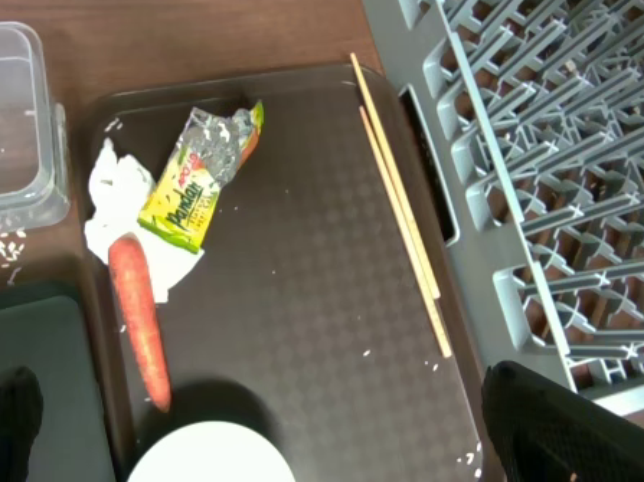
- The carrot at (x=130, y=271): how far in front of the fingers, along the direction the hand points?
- approximately 23.2 cm
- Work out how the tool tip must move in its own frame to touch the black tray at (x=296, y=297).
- right by 2.8 cm, then down by 15.8 cm, then forward by 25.7 cm
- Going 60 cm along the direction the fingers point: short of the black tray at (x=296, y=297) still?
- no
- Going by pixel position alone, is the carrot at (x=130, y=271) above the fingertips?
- yes
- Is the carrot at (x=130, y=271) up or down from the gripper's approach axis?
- down
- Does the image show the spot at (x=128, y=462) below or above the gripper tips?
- below
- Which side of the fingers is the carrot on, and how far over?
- left by 10.0 cm
